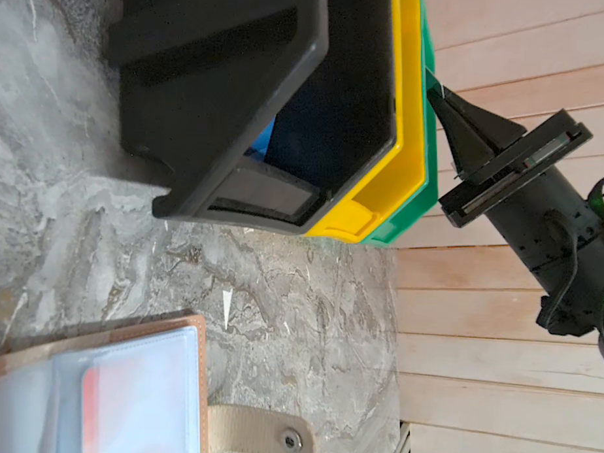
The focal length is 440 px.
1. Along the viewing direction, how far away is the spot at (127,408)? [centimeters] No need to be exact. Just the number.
14
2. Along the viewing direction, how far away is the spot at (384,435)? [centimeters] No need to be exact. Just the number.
59
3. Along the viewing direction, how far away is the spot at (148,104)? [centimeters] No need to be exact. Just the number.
15
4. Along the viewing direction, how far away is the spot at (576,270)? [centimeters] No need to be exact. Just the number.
35
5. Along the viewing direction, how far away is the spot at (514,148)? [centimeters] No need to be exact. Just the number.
36
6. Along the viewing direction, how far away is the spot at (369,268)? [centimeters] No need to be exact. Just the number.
54
